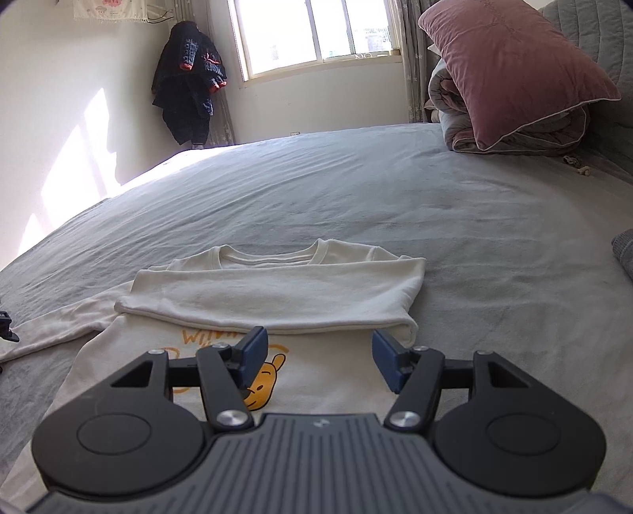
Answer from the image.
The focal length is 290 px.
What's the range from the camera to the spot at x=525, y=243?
0.302 m.

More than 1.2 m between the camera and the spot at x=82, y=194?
Yes.

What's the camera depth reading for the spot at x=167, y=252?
0.453 m.

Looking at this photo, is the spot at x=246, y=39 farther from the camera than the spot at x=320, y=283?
Yes.

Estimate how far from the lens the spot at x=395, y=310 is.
0.228 m.

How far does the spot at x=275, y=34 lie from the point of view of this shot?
2.006 m.

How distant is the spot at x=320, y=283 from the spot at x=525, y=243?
0.260 m.

